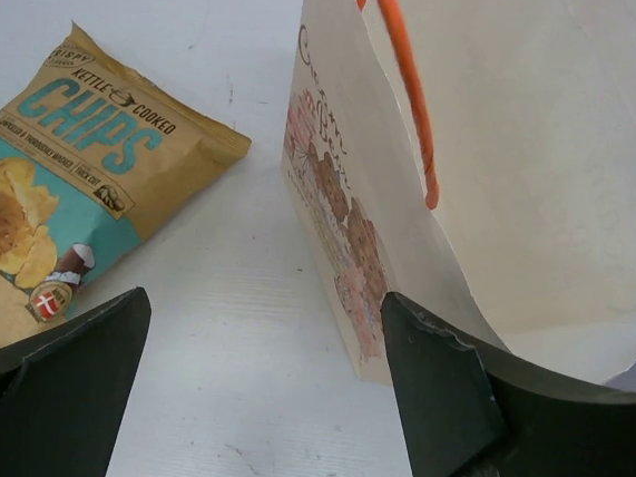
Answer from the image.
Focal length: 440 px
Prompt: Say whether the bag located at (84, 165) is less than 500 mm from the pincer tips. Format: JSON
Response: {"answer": true}

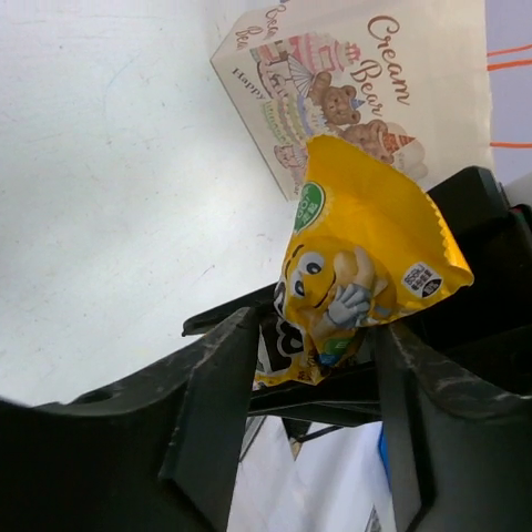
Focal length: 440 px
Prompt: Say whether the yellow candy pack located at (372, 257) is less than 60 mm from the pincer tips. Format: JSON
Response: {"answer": true}

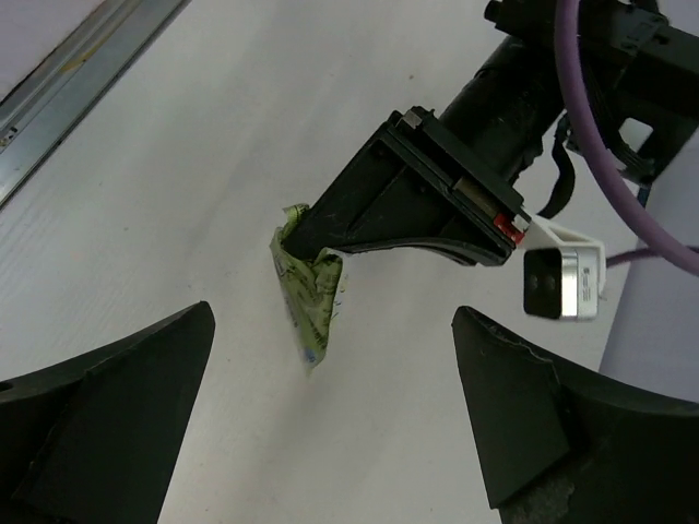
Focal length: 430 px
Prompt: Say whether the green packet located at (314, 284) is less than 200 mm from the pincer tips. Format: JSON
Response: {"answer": true}

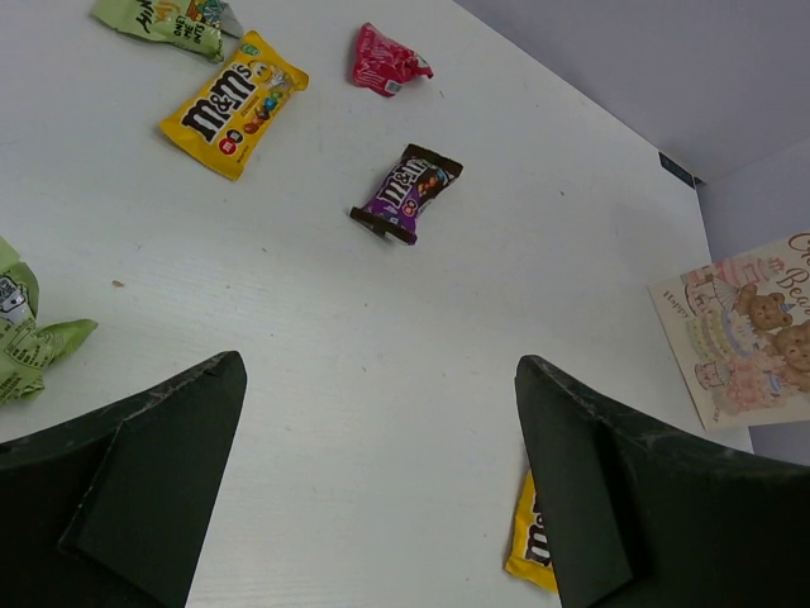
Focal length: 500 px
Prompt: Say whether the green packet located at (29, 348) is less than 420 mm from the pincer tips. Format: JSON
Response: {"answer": true}

